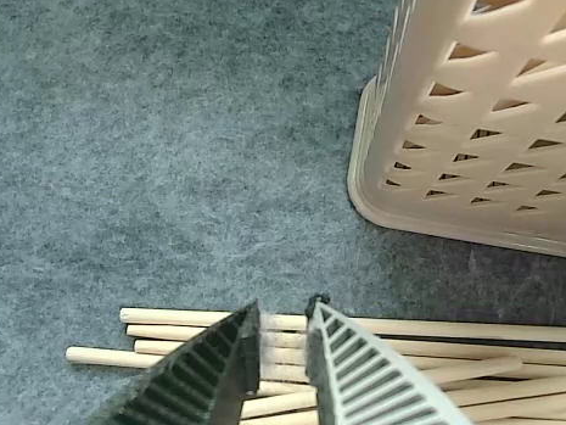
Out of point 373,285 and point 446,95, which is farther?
point 373,285

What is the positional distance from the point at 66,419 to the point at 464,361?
0.484 feet

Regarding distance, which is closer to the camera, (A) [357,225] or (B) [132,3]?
(A) [357,225]

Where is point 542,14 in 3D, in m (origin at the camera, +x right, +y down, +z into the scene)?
(0.049, -0.037, 0.107)

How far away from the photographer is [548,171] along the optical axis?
163 mm

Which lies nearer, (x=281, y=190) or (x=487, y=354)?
(x=487, y=354)

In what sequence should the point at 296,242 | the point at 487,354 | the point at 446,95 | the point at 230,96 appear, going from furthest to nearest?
the point at 230,96 > the point at 296,242 > the point at 487,354 > the point at 446,95

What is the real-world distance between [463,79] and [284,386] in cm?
12.2

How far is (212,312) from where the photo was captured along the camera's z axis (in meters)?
0.208

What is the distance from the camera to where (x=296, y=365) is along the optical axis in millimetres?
200

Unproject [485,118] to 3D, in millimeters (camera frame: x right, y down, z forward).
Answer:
(52, -24, 143)

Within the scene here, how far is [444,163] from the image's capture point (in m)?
0.172

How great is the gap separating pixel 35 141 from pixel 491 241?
0.637 ft

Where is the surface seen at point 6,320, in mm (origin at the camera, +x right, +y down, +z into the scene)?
(-107, 42, 210)

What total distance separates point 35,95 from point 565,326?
0.788 feet

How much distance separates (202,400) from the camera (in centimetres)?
10.1

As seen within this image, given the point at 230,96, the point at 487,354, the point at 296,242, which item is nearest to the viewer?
the point at 487,354

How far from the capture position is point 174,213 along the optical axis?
226 millimetres

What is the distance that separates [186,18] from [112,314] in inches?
5.53

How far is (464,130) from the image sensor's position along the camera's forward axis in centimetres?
15.1

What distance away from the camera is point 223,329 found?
127 millimetres

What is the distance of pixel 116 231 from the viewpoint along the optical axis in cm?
22.3

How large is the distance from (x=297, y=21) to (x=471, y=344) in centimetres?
16.2
